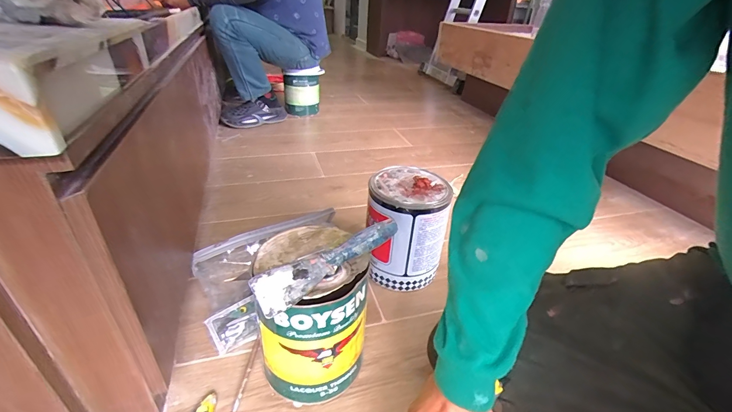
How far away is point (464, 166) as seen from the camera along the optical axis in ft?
4.177

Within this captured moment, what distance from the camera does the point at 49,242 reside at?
307mm

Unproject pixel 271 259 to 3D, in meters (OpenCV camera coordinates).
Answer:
(-0.131, 0.074, 0.478)

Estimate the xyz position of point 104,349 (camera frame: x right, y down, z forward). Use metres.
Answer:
(-0.292, 0.160, 0.386)

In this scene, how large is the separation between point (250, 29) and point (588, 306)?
1.292 meters

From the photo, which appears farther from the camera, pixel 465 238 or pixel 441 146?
pixel 441 146

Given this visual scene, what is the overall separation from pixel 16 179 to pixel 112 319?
0.567ft

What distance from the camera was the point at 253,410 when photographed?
0.496 metres

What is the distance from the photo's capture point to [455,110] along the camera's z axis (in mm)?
1932

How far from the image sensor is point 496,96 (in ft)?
7.754

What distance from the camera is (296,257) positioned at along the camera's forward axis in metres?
0.480

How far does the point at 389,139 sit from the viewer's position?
4.845ft

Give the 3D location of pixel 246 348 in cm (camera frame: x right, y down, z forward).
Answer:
(-20.2, 24.0, 58.3)

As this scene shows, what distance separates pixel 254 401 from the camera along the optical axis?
1.666 ft

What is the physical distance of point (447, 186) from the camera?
0.683 m

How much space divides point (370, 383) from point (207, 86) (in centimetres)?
104.1

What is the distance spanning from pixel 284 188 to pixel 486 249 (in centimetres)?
85.5

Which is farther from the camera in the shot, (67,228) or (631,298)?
(631,298)

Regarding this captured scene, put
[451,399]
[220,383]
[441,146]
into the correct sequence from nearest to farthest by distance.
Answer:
[451,399] → [220,383] → [441,146]

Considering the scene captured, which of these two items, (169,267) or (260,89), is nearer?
(169,267)

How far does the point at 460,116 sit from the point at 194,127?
133.2 centimetres

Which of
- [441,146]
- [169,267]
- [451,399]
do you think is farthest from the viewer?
[441,146]

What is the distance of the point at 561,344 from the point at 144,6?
4.661 feet
